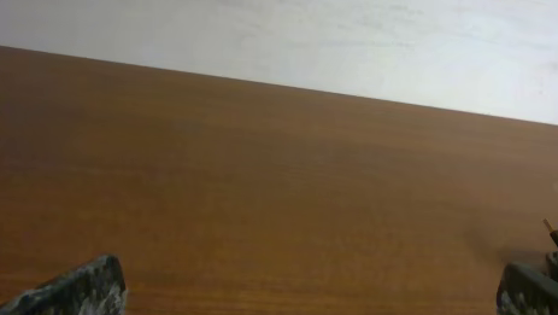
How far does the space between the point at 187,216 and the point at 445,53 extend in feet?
1.479

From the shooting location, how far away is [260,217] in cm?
36.7

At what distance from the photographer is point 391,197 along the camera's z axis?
16.18 inches

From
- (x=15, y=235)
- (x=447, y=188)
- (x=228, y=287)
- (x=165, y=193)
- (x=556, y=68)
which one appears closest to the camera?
(x=228, y=287)

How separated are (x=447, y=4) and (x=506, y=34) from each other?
106 millimetres

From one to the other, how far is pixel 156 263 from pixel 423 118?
0.435 m

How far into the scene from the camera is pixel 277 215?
37.2cm

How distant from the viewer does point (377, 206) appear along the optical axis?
395 millimetres

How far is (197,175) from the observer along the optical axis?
410 millimetres

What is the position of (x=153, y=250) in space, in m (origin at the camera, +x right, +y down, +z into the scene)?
(-0.098, 0.073, 0.325)

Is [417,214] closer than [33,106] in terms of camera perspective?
Yes

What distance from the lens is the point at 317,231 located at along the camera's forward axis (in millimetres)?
359

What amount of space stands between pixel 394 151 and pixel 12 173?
40.8 centimetres

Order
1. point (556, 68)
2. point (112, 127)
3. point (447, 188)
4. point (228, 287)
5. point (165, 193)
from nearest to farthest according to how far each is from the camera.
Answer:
point (228, 287) < point (165, 193) < point (447, 188) < point (112, 127) < point (556, 68)

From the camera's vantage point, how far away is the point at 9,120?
18.13 inches

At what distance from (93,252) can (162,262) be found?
53mm

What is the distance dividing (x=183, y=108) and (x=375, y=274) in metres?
0.331

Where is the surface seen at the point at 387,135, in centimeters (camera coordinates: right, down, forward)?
(14.9, -3.0, 52.3)

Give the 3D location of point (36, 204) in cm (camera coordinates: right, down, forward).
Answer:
(-20.5, 3.9, 35.6)

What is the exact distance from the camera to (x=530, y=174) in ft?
1.566

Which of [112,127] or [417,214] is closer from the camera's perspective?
[417,214]

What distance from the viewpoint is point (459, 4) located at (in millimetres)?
534

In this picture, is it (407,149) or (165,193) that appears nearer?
(165,193)
